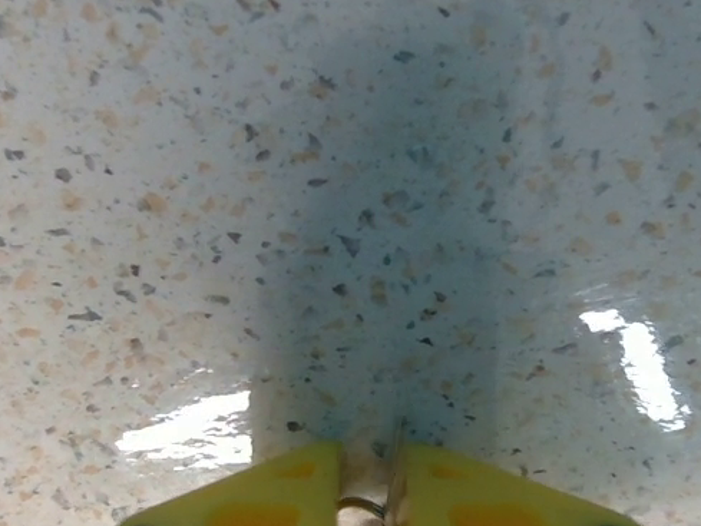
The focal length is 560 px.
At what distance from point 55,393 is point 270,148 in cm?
5.7

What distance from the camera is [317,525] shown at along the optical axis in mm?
66

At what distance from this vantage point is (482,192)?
0.261 ft

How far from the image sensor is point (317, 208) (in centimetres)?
8.2

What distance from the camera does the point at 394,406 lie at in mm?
90

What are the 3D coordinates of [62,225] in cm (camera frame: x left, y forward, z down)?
(4.4, 8.7, -0.6)

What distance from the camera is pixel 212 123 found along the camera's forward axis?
0.264 ft

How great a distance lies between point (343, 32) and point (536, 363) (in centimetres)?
5.6

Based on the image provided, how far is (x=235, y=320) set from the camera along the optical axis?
89mm

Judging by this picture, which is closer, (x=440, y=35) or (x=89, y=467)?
(x=440, y=35)

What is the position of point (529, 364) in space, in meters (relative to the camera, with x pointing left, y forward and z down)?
(-0.028, 0.086, 0.016)

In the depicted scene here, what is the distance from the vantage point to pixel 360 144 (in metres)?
0.08

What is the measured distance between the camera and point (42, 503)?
103 millimetres

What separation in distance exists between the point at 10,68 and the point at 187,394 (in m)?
0.06

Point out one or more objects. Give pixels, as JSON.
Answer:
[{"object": "thin metal key", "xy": [393, 492]}]

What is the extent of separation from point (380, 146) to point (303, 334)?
0.03 metres
